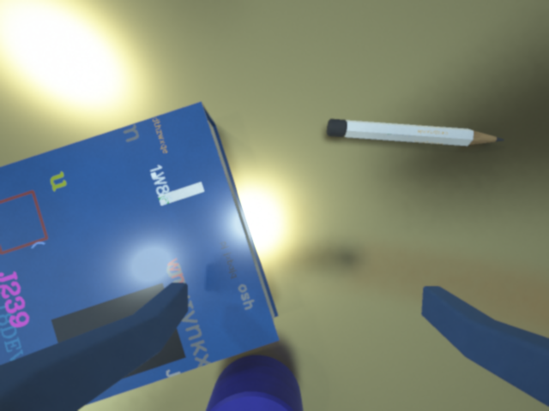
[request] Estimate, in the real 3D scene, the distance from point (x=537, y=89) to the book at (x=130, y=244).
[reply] around 23.9 cm
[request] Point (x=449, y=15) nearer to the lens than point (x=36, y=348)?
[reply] no
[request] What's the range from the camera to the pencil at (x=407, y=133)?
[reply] around 15.0 cm
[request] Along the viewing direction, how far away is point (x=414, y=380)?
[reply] around 15.4 cm
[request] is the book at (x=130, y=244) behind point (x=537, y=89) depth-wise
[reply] no
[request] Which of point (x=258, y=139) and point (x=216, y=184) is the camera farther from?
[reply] point (x=258, y=139)
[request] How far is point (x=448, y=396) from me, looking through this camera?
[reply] around 15.4 cm
